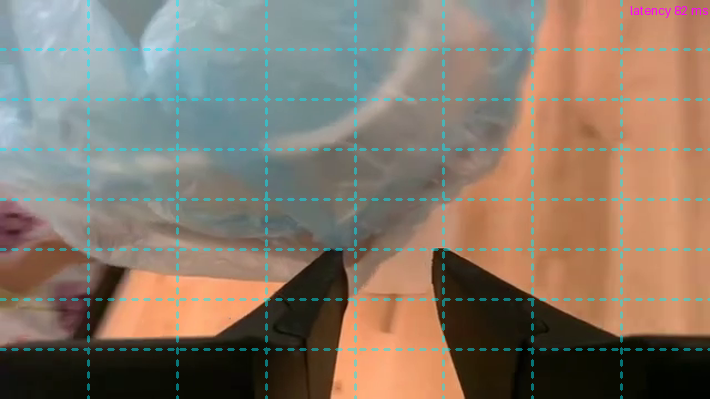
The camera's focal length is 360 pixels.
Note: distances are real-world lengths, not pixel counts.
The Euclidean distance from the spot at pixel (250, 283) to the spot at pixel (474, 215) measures 10.0 inches.
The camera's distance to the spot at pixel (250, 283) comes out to 16.0 inches.
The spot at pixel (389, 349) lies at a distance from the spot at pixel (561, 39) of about 15.3 inches.
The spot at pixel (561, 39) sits 16.0 inches from the camera.
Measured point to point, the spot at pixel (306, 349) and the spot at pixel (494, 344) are 1.4 inches apart.
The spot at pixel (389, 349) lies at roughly 13.0 inches from the camera.
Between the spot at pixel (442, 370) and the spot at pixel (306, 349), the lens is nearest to the spot at pixel (306, 349).
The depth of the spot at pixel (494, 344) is 2.7 inches.
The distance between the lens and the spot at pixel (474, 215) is 14.0 inches.
